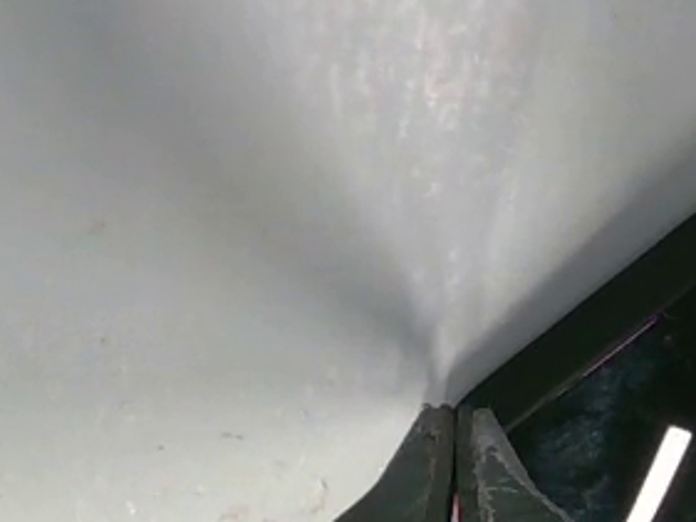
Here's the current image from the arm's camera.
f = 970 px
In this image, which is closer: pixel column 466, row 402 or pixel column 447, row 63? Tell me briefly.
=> The closer one is pixel column 447, row 63.
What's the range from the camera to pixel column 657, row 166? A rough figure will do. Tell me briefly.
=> About 0.15 m.
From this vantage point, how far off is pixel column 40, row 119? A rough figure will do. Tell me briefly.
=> 0.12 m or so.
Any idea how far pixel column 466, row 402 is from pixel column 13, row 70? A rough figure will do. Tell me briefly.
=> I get 0.08 m.
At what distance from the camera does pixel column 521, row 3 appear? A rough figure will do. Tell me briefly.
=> It's roughly 0.13 m from the lens.
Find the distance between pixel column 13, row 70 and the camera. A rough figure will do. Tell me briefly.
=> The camera is 0.12 m from pixel column 13, row 70.
